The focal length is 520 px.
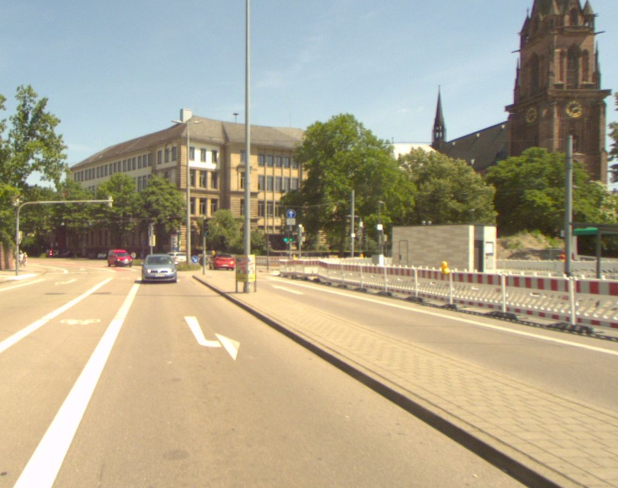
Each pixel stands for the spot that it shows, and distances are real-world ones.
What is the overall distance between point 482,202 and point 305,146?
948 inches

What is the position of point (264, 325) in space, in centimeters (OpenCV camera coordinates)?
(-101, 172, 1114)

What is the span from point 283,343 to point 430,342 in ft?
8.53

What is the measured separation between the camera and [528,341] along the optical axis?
1119 cm

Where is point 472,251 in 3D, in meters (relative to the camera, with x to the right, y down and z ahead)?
(6.77, 0.35, 26.74)

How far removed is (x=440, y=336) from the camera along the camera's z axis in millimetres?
11048

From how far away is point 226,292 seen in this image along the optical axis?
18.4 meters

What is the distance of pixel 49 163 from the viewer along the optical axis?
122 feet

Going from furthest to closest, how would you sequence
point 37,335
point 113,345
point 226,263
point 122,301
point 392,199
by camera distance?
point 392,199 > point 226,263 > point 122,301 > point 37,335 > point 113,345

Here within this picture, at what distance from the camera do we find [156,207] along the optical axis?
69.6m

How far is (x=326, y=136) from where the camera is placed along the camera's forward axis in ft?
254

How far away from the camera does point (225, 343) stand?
30.1 feet

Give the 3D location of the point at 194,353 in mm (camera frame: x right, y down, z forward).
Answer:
(-1857, 1753, 8169)

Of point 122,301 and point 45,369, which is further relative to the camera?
point 122,301

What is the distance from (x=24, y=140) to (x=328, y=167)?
43.0 m

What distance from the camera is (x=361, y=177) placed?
242 ft

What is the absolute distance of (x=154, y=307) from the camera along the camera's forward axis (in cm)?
1488

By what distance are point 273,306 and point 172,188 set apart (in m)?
62.9

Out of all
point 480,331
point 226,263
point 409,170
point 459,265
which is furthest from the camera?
point 409,170

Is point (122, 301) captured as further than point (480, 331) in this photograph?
Yes

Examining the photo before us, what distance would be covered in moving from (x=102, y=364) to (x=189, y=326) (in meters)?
3.85

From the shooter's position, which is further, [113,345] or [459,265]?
[459,265]

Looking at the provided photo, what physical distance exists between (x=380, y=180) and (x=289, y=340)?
66.6 m
